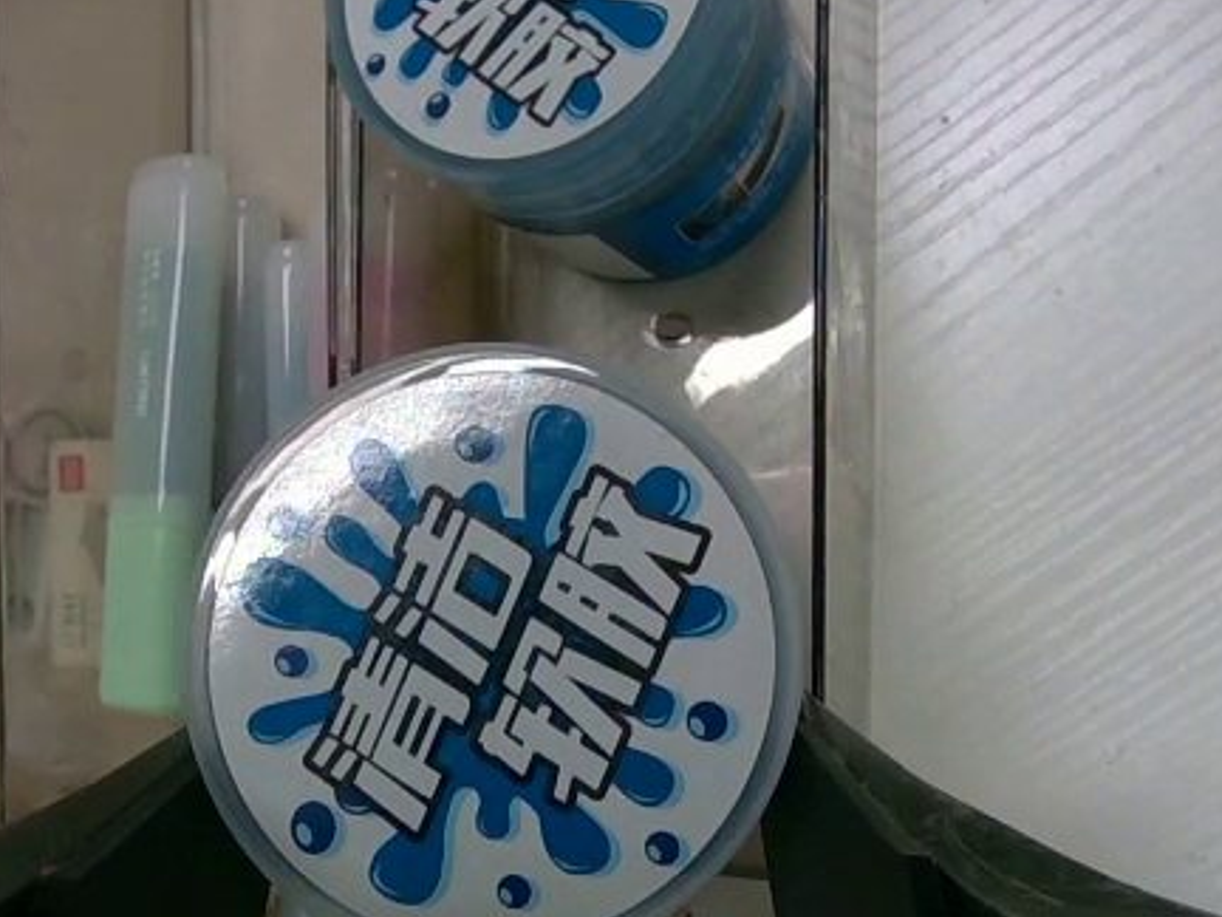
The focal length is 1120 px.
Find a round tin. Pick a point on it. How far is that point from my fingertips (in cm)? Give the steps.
Where the fingertips would meet: pixel (520, 710), depth ~ 14.9 cm
Round tin: pixel (499, 658), depth ~ 11.2 cm
Forward = object depth - fingertip depth = 11.2 - 14.9 = -3.7 cm
Right of the fingertips ~ -0.1 cm
Down from the fingertips ~ -1.0 cm
Straight-line distance = sqrt(forward**2 + right**2 + down**2) = sqrt((-3.7)**2 + (-0.1)**2 + (-1.0)**2) = 3.8 cm
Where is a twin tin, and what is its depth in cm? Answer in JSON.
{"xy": [569, 21], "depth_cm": 15.7}
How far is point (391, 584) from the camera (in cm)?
11.3
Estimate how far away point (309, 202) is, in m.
0.256
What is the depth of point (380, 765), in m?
0.112
